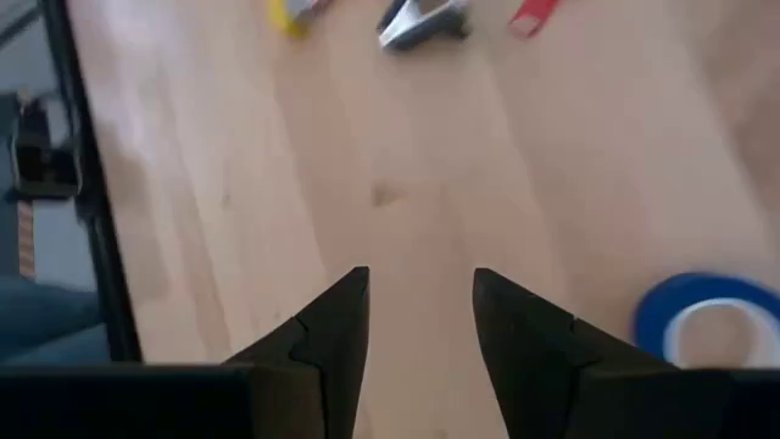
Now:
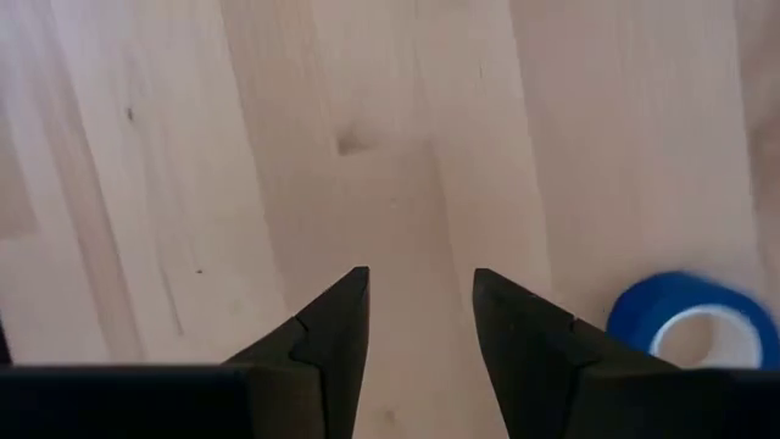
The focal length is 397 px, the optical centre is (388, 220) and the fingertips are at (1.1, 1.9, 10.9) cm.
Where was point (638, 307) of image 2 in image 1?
[655, 307]
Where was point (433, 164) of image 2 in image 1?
[448, 204]
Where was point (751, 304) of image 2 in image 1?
[766, 296]
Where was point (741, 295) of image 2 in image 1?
[758, 288]
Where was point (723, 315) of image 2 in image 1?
[737, 307]
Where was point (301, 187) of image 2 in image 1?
[348, 235]
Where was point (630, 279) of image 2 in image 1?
[647, 283]
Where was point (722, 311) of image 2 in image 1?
[734, 303]
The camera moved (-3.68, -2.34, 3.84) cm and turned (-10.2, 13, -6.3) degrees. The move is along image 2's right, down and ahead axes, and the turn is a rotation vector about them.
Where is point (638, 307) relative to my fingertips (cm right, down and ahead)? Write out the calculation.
In image 1: (655, 307)
Lens distortion: small
Without the rotation = (655, 307) rotated by (10.2, -13, 6.3) degrees = (529, 250)
Parallax in x = 529 - 638 = -109 px
Pixels from centre = 529 - 388 = 141 px
Depth = (focal length * move right - pixels from centre * move ahead) / parallax = (397 * (-3.68) - 141 * 3.84) / (-109) = (-1460.96 - 541.44) / (-109) = -2002.4 / (-109) = 18.4 cm
Right of the camera: about 11.8 cm
Down from the camera: about 4.1 cm
From the fingertips = (right, down, depth) - fingertips = (11.8, 4.1, 18.4) - (1.1, 1.9, 10.9) = (10.7, 2.2, 7.5) cm
Is that point where the fingertips would close? no
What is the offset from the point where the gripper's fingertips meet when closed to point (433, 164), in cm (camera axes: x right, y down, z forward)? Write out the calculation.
In image 1: (448, 204)
Lens distortion: small
Without the rotation = (448, 204) rotated by (10.2, -13, 6.3) degrees = (363, 134)
Parallax in x = 363 - 433 = -70 px
Pixels from centre = 363 - 388 = -25 px
Depth = (focal length * move right - pixels from centre * move ahead) / parallax = (397 * (-3.68) - (-25) * 3.84) / (-70) = (-1460.96 - (-96)) / (-70) = -1364.96 / (-70) = 19.5 cm
Right of the camera = (x - centre x) * depth / focal length = (433 - 388) * 19.5 / 397 = 2.2 cm
Down from the camera = (y - centre y) * depth / focal length = (164 - 220) * 19.5 / 397 = -2.8 cm
From the fingertips = (right, down, depth) - fingertips = (2.2, -2.8, 19.5) - (1.1, 1.9, 10.9) = (1.1, -4.7, 8.6) cm
Is that point where the fingertips would close? no
